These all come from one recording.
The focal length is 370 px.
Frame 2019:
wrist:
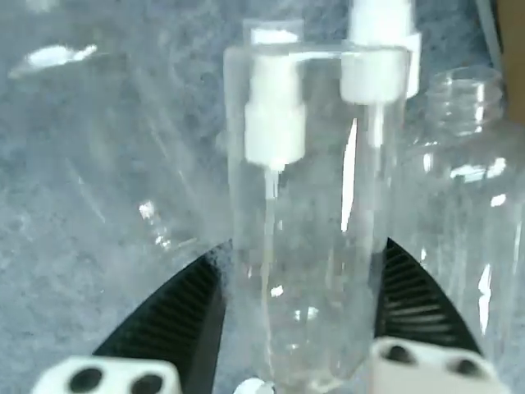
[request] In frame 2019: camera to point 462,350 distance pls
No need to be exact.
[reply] 78 mm
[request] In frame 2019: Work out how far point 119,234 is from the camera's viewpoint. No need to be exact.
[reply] 153 mm
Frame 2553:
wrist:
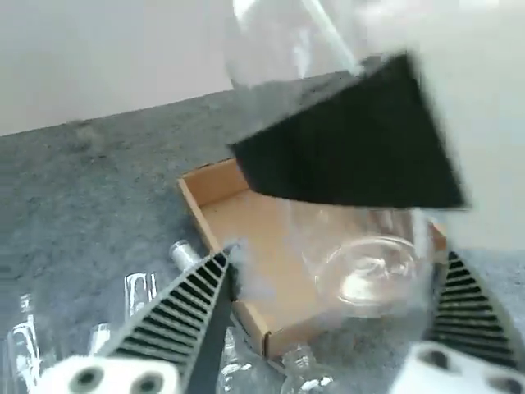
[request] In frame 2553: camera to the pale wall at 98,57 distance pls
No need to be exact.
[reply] 396 mm
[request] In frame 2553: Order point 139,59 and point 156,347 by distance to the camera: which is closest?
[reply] point 156,347
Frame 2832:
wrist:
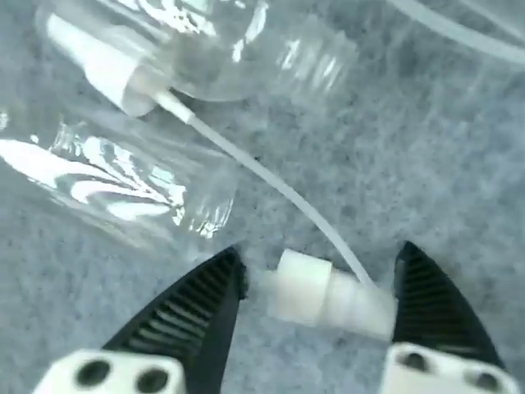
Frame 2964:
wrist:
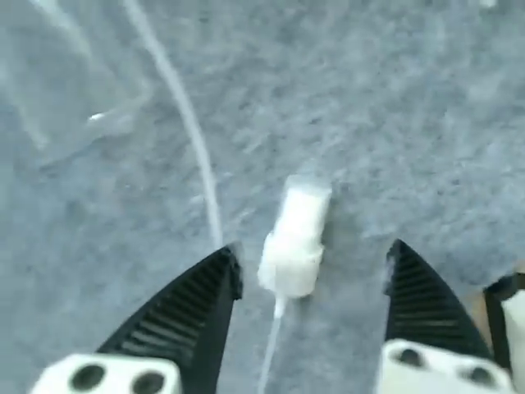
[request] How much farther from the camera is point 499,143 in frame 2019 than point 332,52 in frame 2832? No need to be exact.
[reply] 32 mm
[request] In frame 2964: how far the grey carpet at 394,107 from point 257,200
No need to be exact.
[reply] 59 mm
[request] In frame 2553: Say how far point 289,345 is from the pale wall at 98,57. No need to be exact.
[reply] 347 mm
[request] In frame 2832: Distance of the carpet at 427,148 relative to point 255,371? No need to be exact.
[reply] 120 mm
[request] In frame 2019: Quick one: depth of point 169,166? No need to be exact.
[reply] 137 mm
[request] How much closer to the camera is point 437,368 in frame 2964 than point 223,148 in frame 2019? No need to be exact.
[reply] 61 mm
